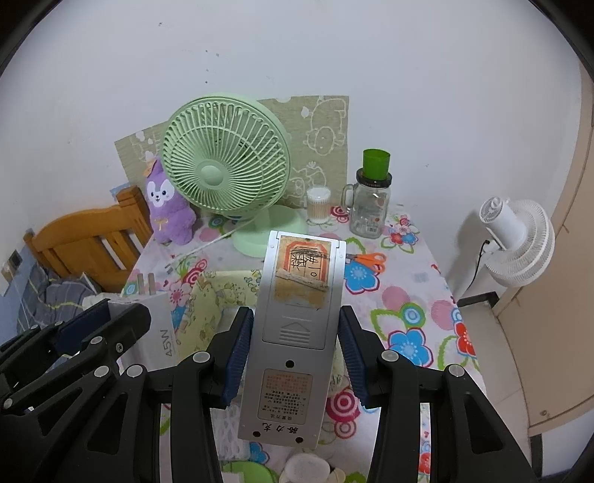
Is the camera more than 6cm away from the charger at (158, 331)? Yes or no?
Yes
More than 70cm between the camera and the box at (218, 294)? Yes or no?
No
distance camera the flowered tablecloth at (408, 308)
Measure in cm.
35.3
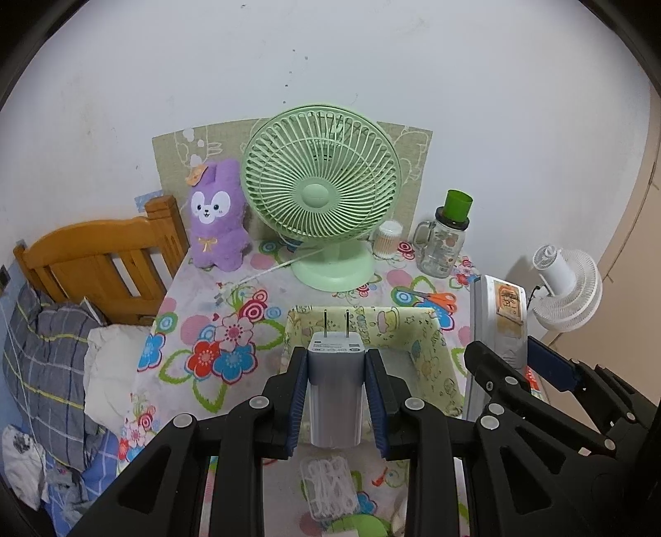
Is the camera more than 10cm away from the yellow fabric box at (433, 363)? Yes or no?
Yes
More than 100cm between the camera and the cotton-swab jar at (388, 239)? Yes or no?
No
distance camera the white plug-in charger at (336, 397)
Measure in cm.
11.7
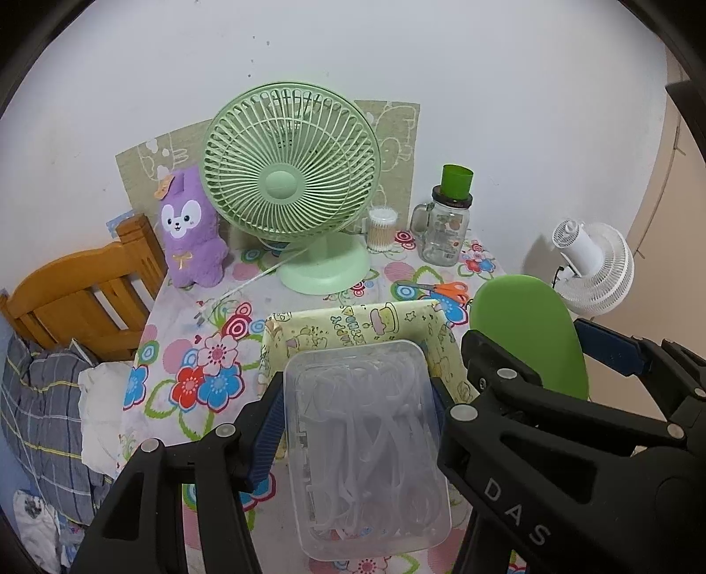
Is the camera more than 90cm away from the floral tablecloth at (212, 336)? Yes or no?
No
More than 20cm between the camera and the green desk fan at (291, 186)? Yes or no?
Yes
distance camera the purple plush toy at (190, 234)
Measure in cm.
39.2
